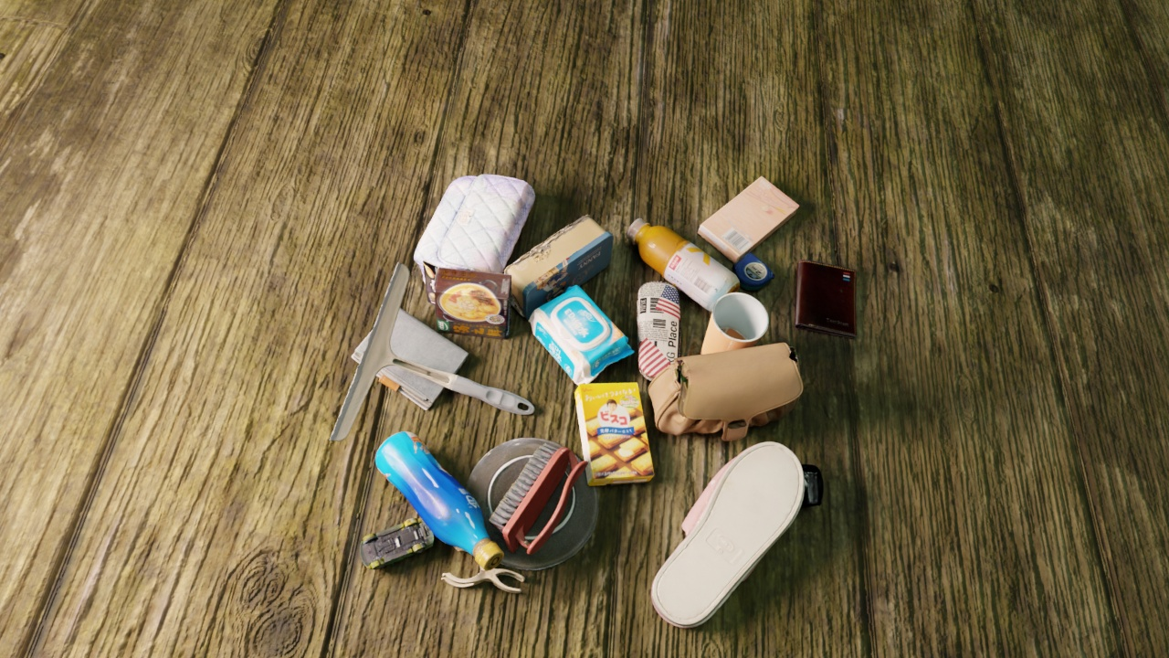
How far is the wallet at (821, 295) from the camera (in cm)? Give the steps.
Opposite edges: (825, 264), (825, 333)
True size ≈ 10.7 cm
Size in the image = 333 − 264 = 69 px
Focal length ≈ 840 px
Distance from the camera = focal length × true size ÷ size in the image = 840 × 10.7 ÷ 69 = 130.3 cm
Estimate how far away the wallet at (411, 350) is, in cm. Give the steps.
Opposite edges: (363, 339), (441, 392)
True size ≈ 13.2 cm
Size in the image = √((441 − 363)² + (392 − 339)²) = 94 px
Distance from the camera = focal length × true size ÷ size in the image = 840 × 13.2 ÷ 94 = 118.0 cm
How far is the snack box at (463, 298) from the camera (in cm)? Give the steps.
Opposite edges: (426, 291), (510, 291)
True size ≈ 11.8 cm
Size in the image = 510 − 426 = 84 px
Distance from the camera = focal length × true size ÷ size in the image = 840 × 11.8 ÷ 84 = 118.0 cm
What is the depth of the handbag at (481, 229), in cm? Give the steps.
Opposite edges: (422, 272), (531, 186)
True size ≈ 20.8 cm
Size in the image = √((531 − 422)² + (272 − 186)²) = 139 px
Distance from the camera = focal length × true size ÷ size in the image = 840 × 20.8 ÷ 139 = 125.7 cm
